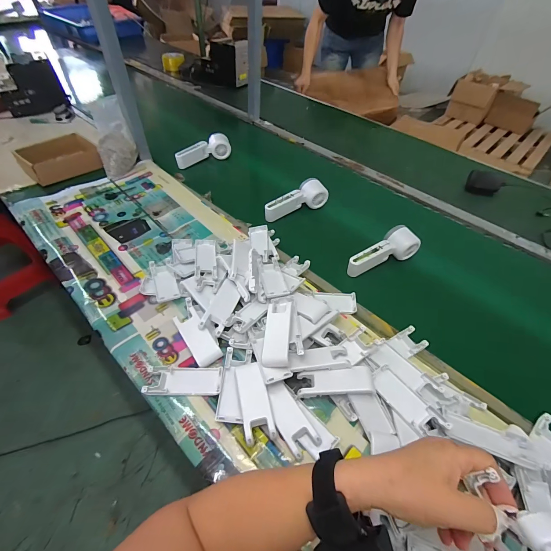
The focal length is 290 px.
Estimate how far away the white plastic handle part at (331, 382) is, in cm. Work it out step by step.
Edges: (297, 392), (374, 386)
Real span ≈ 10.8 cm
Span in the image = √((374 − 297)² + (392 − 386)²) = 77 px
Depth = focal length × real span ÷ span in the image = 290 × 10.8 ÷ 77 = 40.7 cm
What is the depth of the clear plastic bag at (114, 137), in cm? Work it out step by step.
Edges: (100, 98), (126, 174)
Real span ≈ 20.6 cm
Span in the image = √((126 − 100)² + (174 − 98)²) = 80 px
Depth = focal length × real span ÷ span in the image = 290 × 20.6 ÷ 80 = 74.7 cm
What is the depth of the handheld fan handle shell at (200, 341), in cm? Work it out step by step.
Edges: (189, 309), (218, 359)
Real span ≈ 9.1 cm
Span in the image = √((218 − 189)² + (359 − 309)²) = 58 px
Depth = focal length × real span ÷ span in the image = 290 × 9.1 ÷ 58 = 45.5 cm
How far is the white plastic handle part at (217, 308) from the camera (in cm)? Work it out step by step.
Edges: (228, 278), (201, 327)
Real span ≈ 9.2 cm
Span in the image = √((228 − 201)² + (327 − 278)²) = 56 px
Depth = focal length × real span ÷ span in the image = 290 × 9.2 ÷ 56 = 47.6 cm
